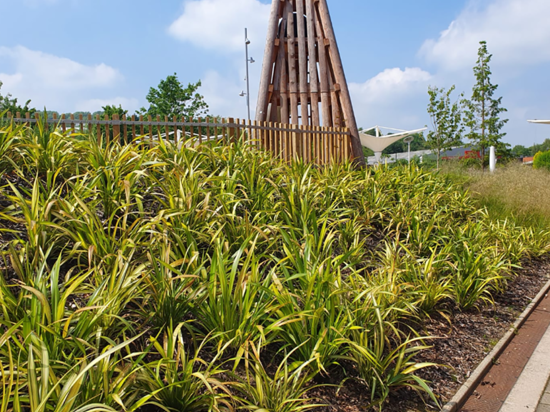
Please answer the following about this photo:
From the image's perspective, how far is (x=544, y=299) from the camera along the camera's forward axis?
5.78m

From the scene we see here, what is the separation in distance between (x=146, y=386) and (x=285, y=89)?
10.2 metres

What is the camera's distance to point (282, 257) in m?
4.26

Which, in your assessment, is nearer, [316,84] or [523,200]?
[523,200]

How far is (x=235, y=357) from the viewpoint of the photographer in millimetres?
2722

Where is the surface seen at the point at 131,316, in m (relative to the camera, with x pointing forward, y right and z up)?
(3.04, -0.96, -0.73)

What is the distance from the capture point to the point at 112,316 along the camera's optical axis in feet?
8.66

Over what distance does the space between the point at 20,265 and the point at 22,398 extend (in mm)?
1332

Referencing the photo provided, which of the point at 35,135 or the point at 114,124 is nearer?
the point at 35,135

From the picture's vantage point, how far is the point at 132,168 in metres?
4.80

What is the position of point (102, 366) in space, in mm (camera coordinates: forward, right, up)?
(2275, -859, -800)

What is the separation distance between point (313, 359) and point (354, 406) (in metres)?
0.46

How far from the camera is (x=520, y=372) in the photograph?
149 inches

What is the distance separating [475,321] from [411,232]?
146 cm

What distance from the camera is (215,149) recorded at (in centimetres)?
614

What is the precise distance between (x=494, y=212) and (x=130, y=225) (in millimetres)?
7150

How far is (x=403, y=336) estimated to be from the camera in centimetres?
386

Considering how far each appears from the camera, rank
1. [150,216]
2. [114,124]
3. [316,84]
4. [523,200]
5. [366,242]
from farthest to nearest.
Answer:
1. [316,84]
2. [523,200]
3. [114,124]
4. [366,242]
5. [150,216]

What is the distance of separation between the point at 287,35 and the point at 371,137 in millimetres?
16737

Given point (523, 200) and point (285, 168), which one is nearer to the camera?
point (285, 168)

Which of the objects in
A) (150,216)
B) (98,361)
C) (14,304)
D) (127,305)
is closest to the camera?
(98,361)

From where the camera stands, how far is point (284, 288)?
338cm

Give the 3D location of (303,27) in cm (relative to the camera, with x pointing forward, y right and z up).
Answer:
(1162, 72, 457)
